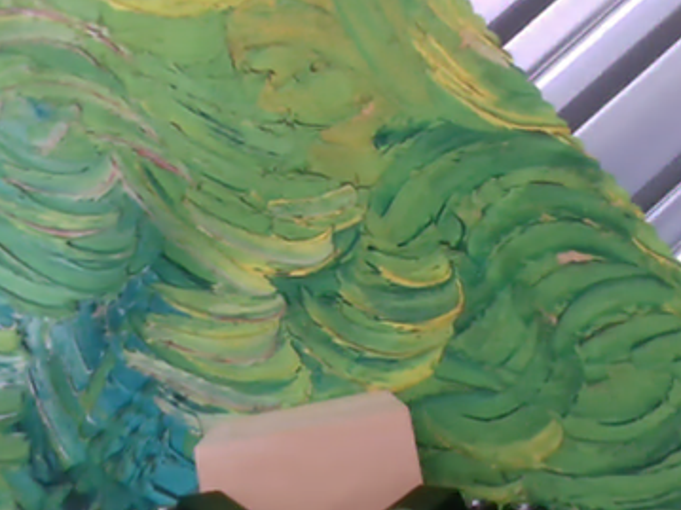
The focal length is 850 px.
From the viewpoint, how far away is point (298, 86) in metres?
0.300

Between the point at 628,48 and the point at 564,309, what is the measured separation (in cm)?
9.9

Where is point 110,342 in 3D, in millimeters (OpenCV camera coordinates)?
(-78, 29, 289)

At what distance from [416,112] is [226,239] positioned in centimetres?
8.0

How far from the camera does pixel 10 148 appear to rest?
0.290m

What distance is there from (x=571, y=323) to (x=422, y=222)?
0.064 m

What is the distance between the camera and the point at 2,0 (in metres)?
0.294

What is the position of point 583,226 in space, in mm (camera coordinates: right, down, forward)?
(86, -10, 305)

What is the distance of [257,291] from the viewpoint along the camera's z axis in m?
0.294

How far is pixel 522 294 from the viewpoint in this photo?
301 millimetres

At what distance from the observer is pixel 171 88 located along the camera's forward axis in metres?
0.297

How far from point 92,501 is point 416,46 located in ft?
0.630

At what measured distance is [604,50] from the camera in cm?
31.3

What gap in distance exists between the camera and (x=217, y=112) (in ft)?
0.975

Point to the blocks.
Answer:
(304, 467)
